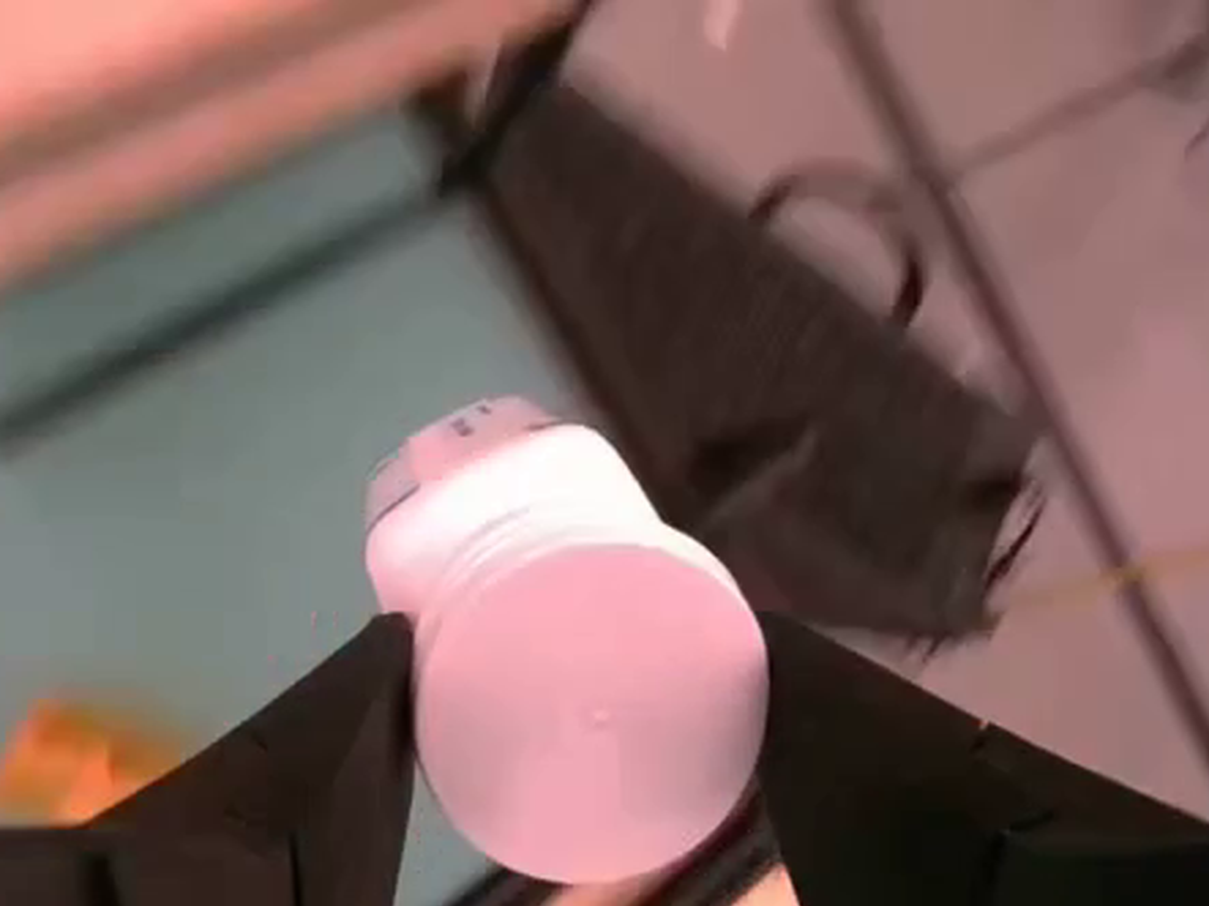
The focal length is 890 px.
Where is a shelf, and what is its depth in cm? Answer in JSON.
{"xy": [23, 151], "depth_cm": 18.6}
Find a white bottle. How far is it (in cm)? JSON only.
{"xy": [563, 634], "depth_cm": 8.9}
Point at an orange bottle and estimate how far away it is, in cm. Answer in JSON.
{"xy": [69, 760], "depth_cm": 28.6}
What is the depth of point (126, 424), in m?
0.325
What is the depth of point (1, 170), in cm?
18.5
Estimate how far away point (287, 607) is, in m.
0.339
